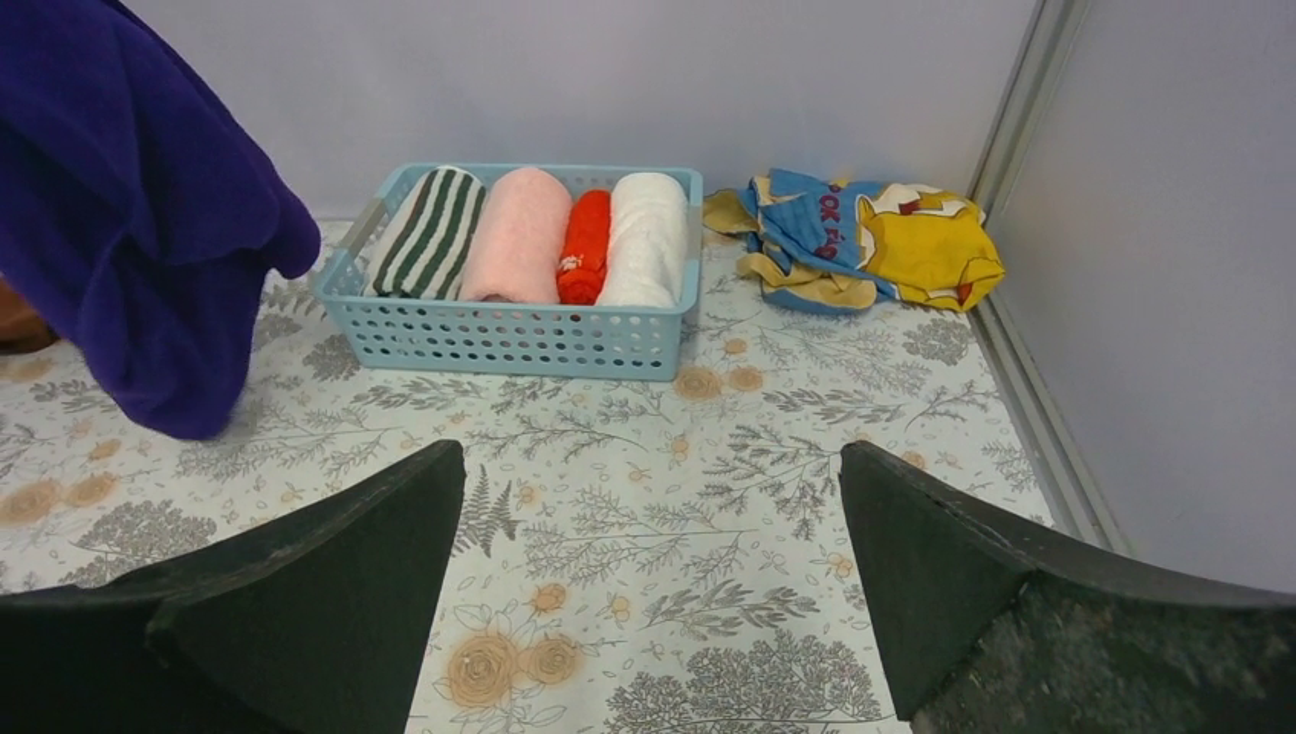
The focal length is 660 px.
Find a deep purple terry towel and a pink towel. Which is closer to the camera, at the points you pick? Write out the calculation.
Deep purple terry towel: pixel (155, 217), depth ≈ 36.4 cm
Pink towel: pixel (515, 251), depth ≈ 53.4 cm
Depths: 36.4 < 53.4
Closer: deep purple terry towel
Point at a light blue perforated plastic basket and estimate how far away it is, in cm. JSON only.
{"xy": [407, 335], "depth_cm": 52.1}
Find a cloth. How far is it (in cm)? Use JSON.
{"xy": [421, 253], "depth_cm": 53.6}
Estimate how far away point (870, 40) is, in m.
0.60
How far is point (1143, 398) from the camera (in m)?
0.46
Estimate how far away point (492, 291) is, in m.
0.50
